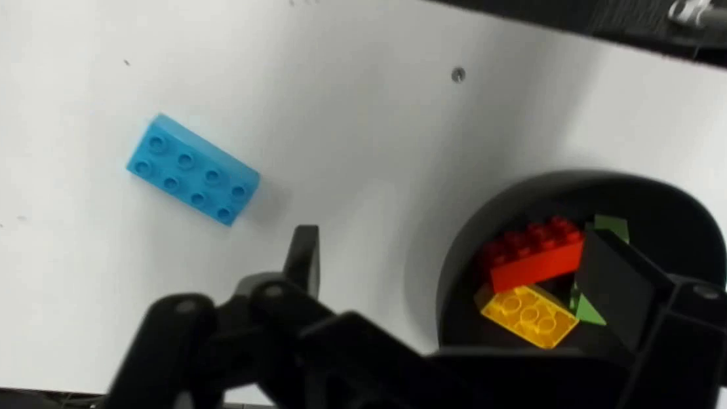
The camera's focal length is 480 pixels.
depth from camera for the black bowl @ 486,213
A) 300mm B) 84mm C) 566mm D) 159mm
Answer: A) 300mm
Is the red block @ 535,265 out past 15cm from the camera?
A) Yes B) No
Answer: A) Yes
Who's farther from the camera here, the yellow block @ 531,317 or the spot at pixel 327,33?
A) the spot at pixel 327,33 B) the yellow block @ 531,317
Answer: B) the yellow block @ 531,317
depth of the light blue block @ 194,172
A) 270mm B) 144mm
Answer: A) 270mm
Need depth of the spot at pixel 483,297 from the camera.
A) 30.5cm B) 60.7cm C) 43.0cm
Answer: A) 30.5cm
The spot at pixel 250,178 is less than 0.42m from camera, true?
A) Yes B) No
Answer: A) Yes
